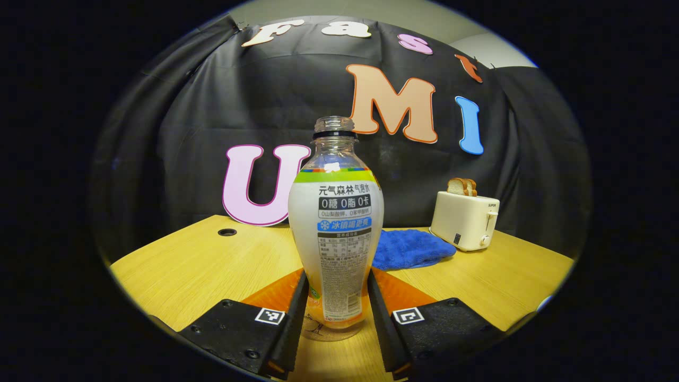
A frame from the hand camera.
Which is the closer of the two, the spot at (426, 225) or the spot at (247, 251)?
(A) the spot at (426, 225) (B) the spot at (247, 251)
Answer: B
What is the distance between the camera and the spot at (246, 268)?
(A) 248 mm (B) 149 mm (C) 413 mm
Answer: A
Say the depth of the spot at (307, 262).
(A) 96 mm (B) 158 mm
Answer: A
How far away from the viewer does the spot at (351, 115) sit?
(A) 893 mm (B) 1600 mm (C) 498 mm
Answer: C
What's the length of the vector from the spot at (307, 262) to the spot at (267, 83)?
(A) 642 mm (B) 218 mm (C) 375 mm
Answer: A
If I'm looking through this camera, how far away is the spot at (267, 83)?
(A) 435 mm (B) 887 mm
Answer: A
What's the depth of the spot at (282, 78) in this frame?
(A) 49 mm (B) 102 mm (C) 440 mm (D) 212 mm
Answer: C
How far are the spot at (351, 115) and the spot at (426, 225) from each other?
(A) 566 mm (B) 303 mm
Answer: A
